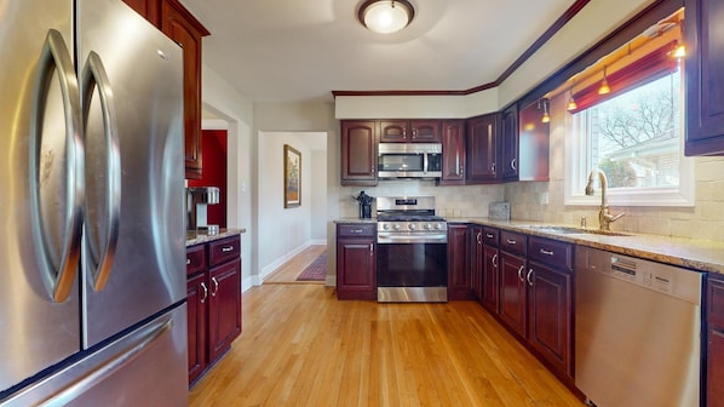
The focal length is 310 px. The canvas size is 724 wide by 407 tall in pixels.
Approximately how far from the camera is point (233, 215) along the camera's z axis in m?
3.82

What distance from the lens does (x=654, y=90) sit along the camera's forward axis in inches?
77.8

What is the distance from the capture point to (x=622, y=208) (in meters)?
2.11

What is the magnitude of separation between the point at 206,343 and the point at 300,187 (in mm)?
5006

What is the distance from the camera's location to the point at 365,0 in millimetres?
2011

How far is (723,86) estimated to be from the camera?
1142 millimetres

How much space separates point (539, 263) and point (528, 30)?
173cm

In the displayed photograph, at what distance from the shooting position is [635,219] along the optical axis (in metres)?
2.02

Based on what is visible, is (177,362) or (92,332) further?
(177,362)

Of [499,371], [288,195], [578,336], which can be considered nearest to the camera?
[578,336]

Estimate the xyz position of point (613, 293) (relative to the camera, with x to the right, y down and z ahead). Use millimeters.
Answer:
(1203, 430, 1466)

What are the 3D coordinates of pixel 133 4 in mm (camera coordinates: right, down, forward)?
(-1181, -1034, 1649)

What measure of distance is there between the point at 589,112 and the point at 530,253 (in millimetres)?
1391

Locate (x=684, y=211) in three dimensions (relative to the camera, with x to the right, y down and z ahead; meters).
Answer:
(1.81, 0.04, 1.70)

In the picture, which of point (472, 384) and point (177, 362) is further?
point (472, 384)

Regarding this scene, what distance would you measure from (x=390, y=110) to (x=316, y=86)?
35.2 inches

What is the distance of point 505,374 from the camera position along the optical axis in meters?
1.98

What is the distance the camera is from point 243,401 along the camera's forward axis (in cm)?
178

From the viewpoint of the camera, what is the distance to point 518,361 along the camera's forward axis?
2137 mm

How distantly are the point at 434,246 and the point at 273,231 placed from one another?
259cm

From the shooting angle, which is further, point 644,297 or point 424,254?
point 424,254

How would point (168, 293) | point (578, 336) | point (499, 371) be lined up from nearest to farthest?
point (168, 293), point (578, 336), point (499, 371)

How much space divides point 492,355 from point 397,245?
1.43m
